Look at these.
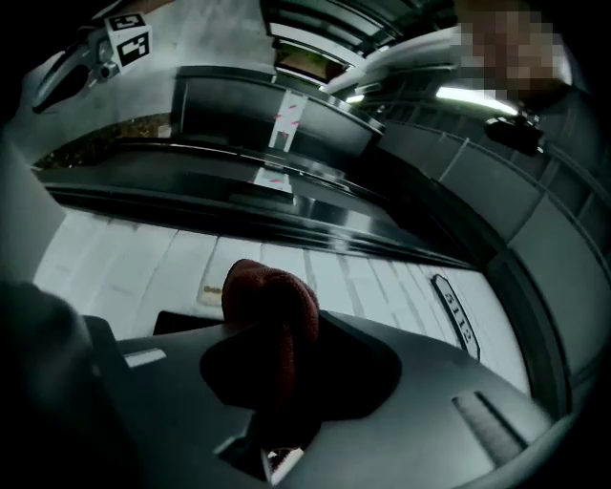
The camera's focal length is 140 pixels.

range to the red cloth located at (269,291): 96 millimetres
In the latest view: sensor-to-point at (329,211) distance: 249 millimetres
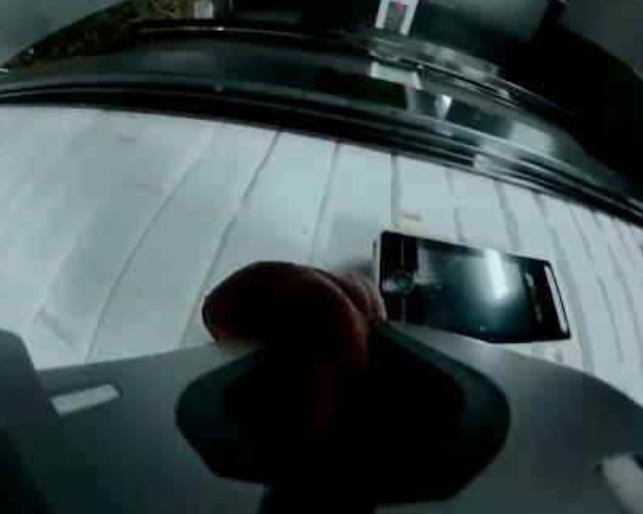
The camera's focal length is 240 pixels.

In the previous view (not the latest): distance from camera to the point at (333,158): 1820 millimetres
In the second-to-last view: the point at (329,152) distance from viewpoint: 1757 millimetres
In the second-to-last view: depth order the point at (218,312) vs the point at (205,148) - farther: the point at (205,148)
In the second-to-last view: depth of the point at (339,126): 1512 millimetres
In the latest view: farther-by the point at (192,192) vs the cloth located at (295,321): 87 millimetres
